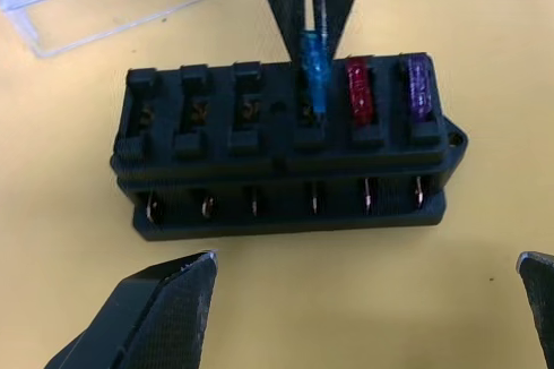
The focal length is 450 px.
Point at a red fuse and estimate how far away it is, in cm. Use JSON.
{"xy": [357, 71], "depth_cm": 11.6}
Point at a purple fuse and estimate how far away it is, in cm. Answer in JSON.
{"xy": [418, 63], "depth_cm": 11.7}
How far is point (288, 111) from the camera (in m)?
0.117
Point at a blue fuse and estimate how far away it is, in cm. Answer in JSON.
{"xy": [316, 63], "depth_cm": 10.7}
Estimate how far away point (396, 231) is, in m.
0.128
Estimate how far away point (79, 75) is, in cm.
15.7
